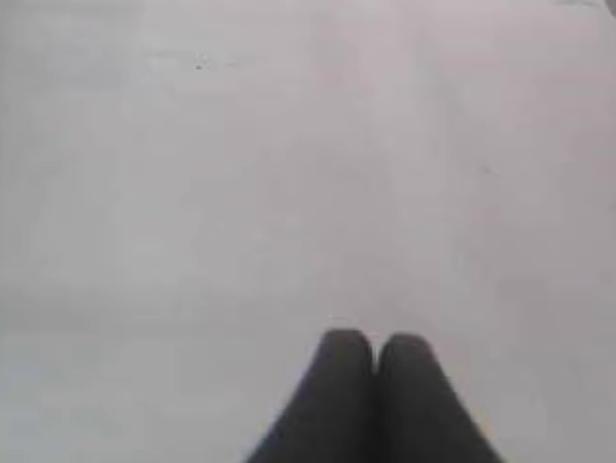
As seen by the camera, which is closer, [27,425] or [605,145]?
[27,425]

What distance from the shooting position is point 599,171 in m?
0.433

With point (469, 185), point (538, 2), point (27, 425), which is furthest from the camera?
point (538, 2)

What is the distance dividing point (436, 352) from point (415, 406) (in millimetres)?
245

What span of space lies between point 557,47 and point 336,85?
143 mm

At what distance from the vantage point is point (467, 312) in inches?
13.92

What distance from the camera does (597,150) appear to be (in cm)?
44.5

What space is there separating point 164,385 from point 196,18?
253 millimetres

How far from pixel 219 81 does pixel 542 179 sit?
0.532ft

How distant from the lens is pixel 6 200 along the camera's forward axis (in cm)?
38.1

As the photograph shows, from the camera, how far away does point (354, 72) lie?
0.483m

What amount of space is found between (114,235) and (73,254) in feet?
0.058

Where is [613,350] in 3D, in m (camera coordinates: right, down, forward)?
(0.112, 0.043, 0.344)

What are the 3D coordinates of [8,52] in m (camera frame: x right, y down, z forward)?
(-0.144, -0.086, 0.463)

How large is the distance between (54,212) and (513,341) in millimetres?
182

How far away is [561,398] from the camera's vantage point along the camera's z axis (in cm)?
32.5

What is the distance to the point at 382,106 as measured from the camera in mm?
459

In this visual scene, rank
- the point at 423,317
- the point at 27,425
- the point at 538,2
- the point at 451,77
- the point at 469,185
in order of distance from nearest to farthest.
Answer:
the point at 27,425 → the point at 423,317 → the point at 469,185 → the point at 451,77 → the point at 538,2

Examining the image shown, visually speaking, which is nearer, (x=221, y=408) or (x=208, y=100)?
(x=221, y=408)

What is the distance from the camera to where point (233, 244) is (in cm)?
37.2

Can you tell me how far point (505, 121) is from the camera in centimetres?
45.9

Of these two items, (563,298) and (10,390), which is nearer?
(10,390)

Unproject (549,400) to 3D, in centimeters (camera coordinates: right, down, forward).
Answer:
(8.3, 5.7, 32.4)
